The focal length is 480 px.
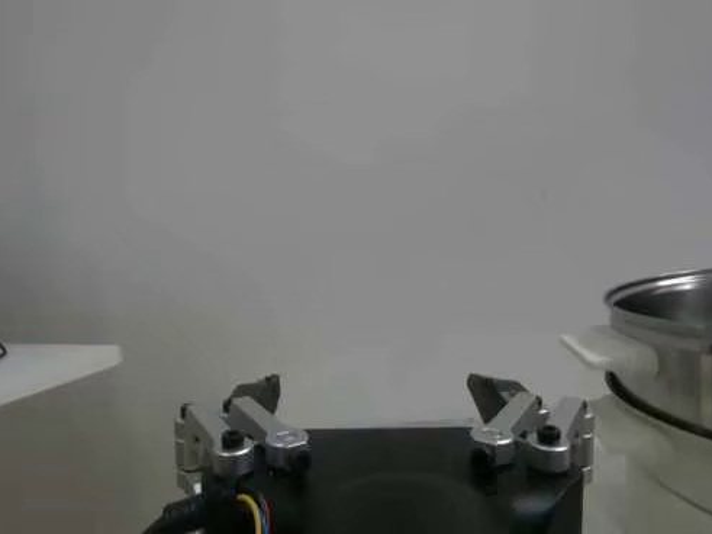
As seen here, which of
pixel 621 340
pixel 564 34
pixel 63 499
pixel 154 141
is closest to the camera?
pixel 621 340

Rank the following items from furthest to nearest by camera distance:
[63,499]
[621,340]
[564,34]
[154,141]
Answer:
[63,499], [154,141], [564,34], [621,340]

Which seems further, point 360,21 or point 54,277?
point 54,277

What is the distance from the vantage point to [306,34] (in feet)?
2.266

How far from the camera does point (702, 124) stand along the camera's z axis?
63.5 centimetres

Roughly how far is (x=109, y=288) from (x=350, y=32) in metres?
0.547

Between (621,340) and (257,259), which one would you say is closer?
(621,340)

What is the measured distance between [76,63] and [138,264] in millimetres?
329

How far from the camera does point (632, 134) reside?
647 millimetres

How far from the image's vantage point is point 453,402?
0.720 metres

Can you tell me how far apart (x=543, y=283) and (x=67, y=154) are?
762 mm

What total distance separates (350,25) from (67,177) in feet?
1.661

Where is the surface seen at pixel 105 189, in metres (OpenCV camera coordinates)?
(-0.402, -0.124, 0.756)

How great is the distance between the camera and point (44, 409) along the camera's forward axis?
814 millimetres

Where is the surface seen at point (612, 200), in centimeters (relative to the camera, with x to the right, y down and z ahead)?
(35.1, -9.0, 66.0)

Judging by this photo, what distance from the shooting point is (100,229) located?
765mm

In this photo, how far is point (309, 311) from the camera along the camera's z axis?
73.3 centimetres

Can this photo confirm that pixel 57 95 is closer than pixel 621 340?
No

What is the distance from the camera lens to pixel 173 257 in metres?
0.753

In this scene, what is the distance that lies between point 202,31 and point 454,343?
597mm

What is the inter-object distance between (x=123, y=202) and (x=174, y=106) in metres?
0.172

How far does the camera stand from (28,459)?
82.9 cm

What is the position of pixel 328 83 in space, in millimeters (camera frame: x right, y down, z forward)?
(-40, -264, 693)
